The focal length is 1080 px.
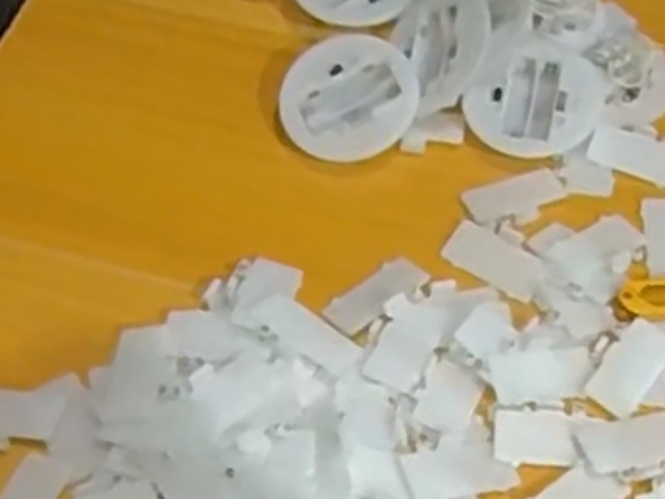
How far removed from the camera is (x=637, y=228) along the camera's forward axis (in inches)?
20.00

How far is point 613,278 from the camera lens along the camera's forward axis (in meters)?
0.488

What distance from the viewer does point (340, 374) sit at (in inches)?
17.93

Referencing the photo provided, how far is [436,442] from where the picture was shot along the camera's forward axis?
438mm

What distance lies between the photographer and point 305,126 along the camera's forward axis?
0.534 metres

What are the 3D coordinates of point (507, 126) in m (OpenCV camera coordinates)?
(0.087, -0.060, 0.536)

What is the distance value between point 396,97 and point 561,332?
0.473 ft

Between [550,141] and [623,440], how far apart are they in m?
0.160

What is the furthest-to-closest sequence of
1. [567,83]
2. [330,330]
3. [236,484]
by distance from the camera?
[567,83], [330,330], [236,484]

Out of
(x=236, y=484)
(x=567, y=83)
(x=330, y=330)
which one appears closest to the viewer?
(x=236, y=484)

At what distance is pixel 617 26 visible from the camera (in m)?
0.578

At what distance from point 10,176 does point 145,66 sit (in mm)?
94

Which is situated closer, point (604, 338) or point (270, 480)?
point (270, 480)

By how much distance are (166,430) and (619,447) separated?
0.614ft

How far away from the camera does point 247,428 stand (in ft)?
1.432

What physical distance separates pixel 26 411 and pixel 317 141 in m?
0.188

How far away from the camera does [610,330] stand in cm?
47.2

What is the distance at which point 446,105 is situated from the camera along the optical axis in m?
0.535

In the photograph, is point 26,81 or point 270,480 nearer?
point 270,480

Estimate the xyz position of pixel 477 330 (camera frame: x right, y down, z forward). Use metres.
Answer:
(0.064, 0.036, 0.469)

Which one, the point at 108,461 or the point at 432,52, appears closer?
the point at 108,461

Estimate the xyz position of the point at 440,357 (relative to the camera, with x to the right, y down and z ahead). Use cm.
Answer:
(4.7, 4.7, 46.4)

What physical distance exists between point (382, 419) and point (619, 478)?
10.1 cm
